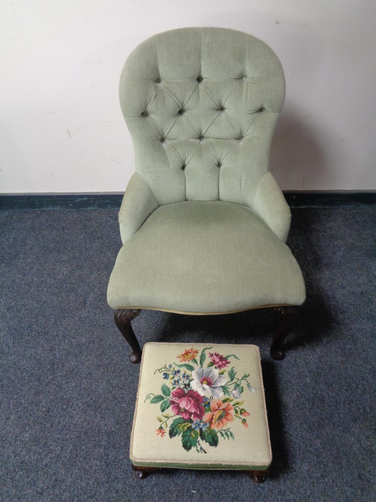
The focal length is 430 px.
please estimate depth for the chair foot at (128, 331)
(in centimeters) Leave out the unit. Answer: 128.2
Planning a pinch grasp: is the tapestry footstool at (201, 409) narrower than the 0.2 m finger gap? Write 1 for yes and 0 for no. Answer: 0
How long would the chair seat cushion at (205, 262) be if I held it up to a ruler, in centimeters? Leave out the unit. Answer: 50.8
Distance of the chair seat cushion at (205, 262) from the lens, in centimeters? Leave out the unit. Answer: 121.0
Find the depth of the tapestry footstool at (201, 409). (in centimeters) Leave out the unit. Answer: 108.5
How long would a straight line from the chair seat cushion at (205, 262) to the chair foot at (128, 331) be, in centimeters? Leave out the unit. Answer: 31.3
